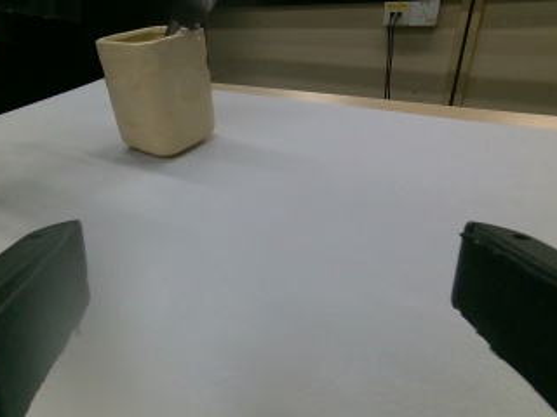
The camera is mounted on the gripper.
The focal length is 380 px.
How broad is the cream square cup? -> 3.7 in
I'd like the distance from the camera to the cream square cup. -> 12.5 in
